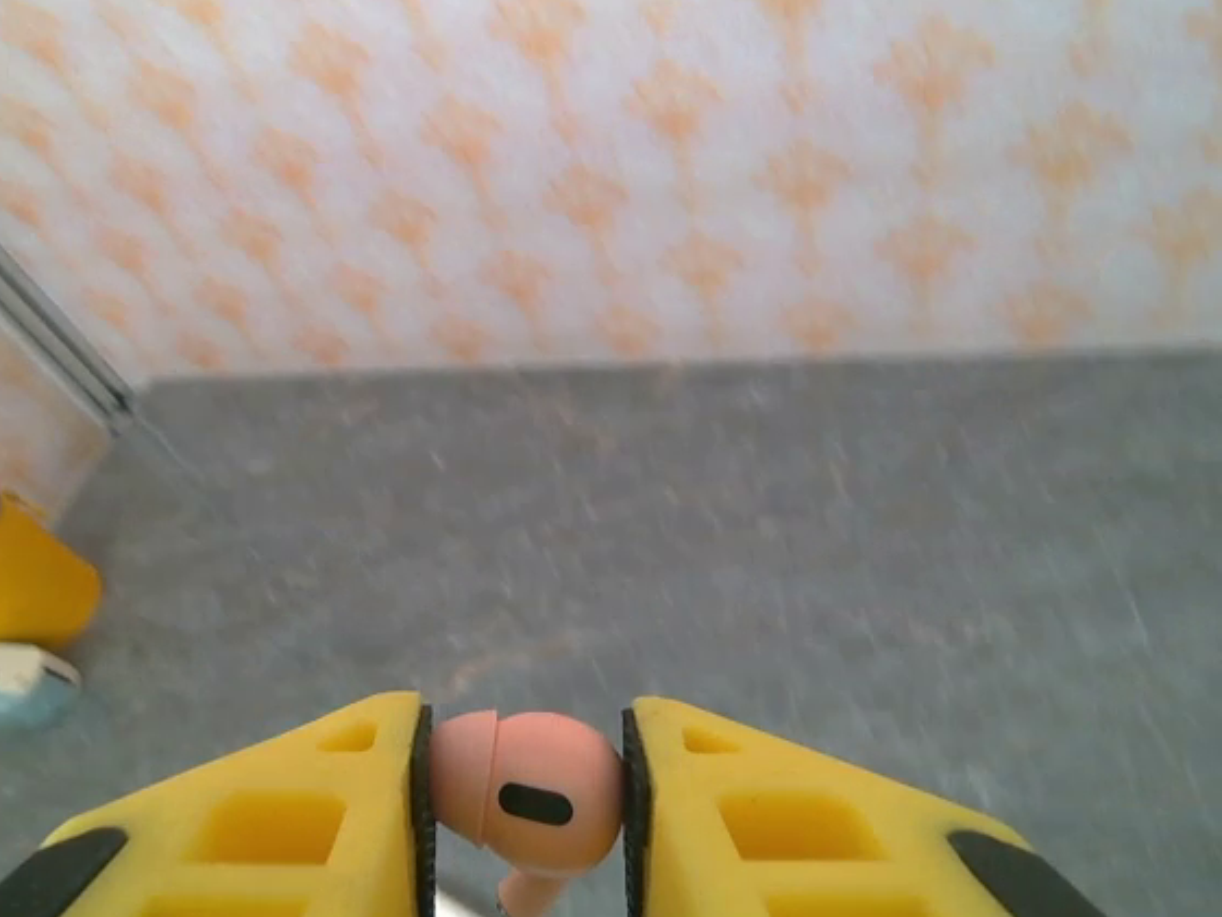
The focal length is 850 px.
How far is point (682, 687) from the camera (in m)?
0.502
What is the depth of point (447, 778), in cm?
8.7
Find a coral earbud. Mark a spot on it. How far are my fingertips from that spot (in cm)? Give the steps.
Where the fingertips would meet: pixel (537, 737), depth ≈ 9.3 cm
Coral earbud: pixel (532, 789), depth ≈ 8.6 cm
Ahead = object depth - fingertip depth = 8.6 - 9.3 = -0.7 cm
Right of the fingertips ≈ 0.0 cm
Down from the fingertips ≈ 0.2 cm
Distance = √(ahead² + right² + down²) = √((-0.7)² + 0.0² + 0.2²) = 0.7 cm
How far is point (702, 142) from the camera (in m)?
0.529
